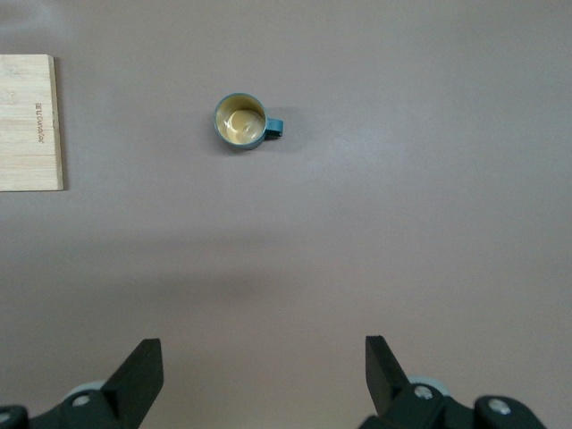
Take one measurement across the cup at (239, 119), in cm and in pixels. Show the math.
Actual size ~ 9.5 cm
Edge pixels: (219, 101), (263, 140)
Size in the image = sqrt((263 - 219)**2 + (140 - 101)**2) = 59 px
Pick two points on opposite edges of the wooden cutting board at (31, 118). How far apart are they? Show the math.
Actual size ~ 23.8 cm
Edge pixels: (31, 54), (31, 189)
Size in the image = 189 - 54 = 135 px
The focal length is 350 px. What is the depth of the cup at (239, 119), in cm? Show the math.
Distance = focal length * actual size / size in the image = 350 * 9.5 / 59 = 56.4 cm
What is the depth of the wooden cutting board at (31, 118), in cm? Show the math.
Distance = focal length * actual size / size in the image = 350 * 23.8 / 135 = 61.7 cm
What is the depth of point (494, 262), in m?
0.646
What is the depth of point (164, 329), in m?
0.662
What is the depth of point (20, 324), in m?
0.663
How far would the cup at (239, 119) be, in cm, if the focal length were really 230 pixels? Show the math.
Distance = focal length * actual size / size in the image = 230 * 9.5 / 59 = 37.0 cm
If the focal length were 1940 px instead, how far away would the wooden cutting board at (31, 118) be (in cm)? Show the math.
Distance = focal length * actual size / size in the image = 1940 * 23.8 / 135 = 342.0 cm
